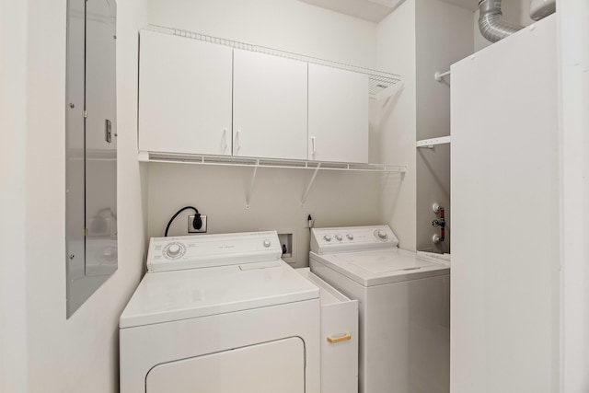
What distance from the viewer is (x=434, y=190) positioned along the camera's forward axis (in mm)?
2074

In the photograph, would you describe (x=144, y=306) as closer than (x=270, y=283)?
Yes

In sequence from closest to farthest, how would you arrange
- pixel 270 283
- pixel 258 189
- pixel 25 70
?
pixel 25 70
pixel 270 283
pixel 258 189

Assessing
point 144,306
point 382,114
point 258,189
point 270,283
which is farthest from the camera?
point 382,114

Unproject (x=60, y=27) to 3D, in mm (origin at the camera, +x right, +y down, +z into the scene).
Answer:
(-556, -402, 566)

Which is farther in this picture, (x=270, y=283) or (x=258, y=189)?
(x=258, y=189)

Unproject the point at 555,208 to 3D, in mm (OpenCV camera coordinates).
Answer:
(775, 36, 708)

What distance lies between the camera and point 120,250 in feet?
3.28

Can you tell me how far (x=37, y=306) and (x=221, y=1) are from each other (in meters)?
2.27

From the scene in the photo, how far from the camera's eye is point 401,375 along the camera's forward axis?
4.79ft

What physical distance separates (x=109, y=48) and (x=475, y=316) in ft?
5.50

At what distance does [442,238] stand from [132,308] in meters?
2.21

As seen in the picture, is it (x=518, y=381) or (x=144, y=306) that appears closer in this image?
(x=518, y=381)

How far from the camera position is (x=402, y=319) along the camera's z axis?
4.80ft

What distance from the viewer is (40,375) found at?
47 cm

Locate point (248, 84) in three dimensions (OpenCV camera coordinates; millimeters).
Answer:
(-303, -747, 1585)

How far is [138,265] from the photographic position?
1.39 metres

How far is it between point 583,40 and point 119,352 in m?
1.83

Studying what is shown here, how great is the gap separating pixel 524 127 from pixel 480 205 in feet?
0.95

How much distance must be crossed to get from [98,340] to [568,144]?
1.49 meters

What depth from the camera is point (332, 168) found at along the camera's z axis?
1.97m

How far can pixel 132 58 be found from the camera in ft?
4.13

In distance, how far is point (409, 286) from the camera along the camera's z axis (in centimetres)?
149
